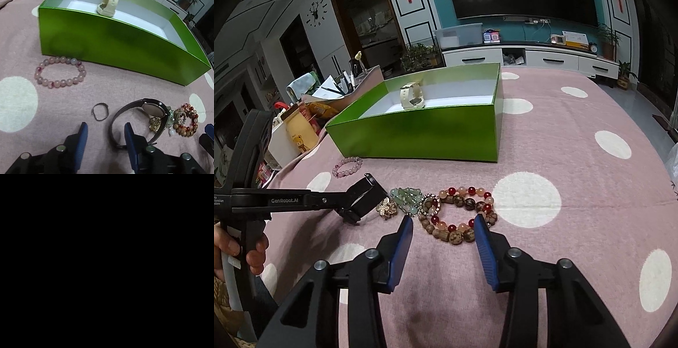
<question>Give me the range from the camera to the cream watch at (107, 6). Answer in a sentence.</question>
<answer>The cream watch at (107, 6) sits about 20.6 centimetres away.</answer>
<question>Give me the range from the camera to the green box at (122, 39). Answer in a sentence.</question>
<answer>Its depth is about 13.3 centimetres.</answer>
<question>How far back from the lens is the black watch at (138, 115)? Tell me briefly.</question>
<answer>15.5 centimetres.</answer>
<question>Distance of the surface at (54, 135) from the lens? Tell me briefly.</question>
<answer>Roughly 11.2 centimetres.</answer>
